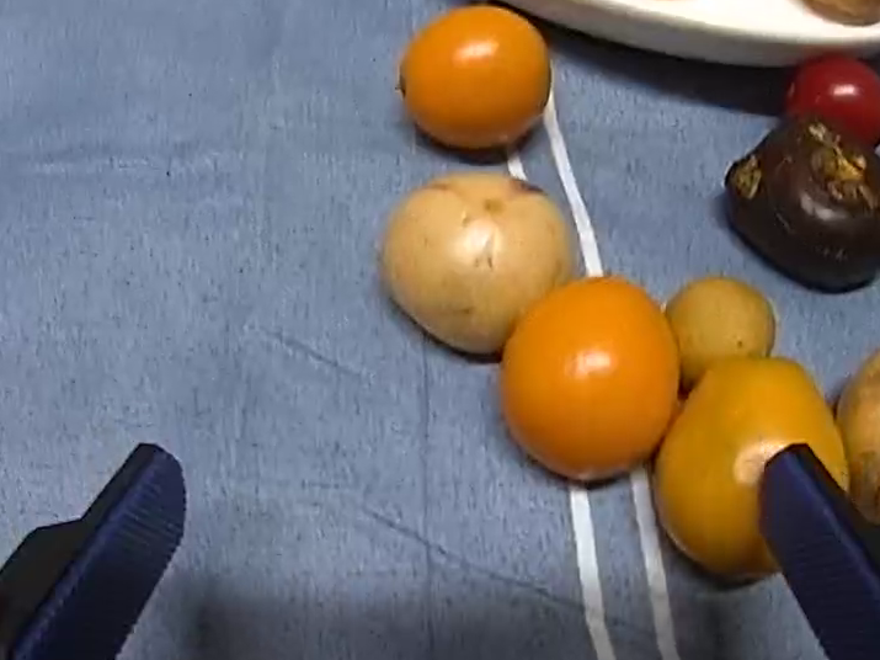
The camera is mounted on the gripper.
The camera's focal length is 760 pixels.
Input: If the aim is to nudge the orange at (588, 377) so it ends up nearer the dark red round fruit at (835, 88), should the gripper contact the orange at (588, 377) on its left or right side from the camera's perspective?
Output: Left
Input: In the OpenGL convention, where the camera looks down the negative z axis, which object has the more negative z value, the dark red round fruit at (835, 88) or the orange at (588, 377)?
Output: The dark red round fruit
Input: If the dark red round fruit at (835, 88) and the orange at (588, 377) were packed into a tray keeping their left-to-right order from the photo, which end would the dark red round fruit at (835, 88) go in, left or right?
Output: Right
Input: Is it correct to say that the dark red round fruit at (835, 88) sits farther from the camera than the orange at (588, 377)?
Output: Yes
